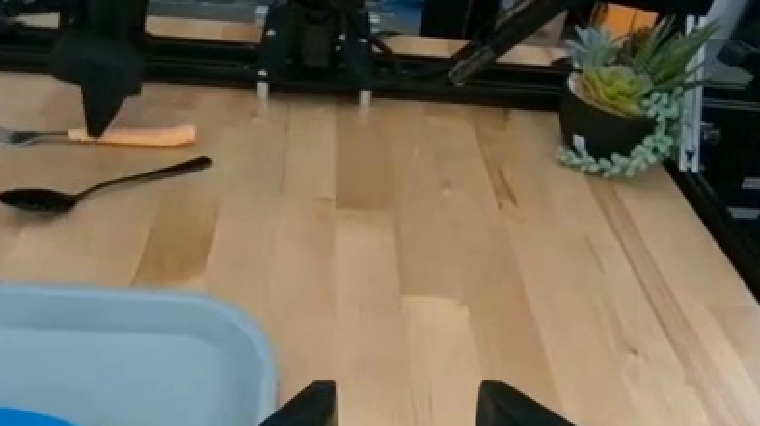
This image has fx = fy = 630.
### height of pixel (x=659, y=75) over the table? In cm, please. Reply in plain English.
Its height is 8.6 cm.

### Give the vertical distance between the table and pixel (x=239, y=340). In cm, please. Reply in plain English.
It's 1.8 cm up.

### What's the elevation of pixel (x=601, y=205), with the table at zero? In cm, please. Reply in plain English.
It's 0.0 cm up.

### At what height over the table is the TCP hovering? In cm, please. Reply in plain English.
The drop is 22.0 cm.

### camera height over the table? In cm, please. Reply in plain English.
It's 30.8 cm up.

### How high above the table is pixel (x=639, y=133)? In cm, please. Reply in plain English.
Its height is 4.7 cm.

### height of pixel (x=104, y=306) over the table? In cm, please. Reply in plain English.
It's 1.8 cm up.

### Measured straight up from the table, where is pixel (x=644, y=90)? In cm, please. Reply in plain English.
Its height is 7.7 cm.

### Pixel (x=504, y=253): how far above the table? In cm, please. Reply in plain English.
Its height is 0.0 cm.

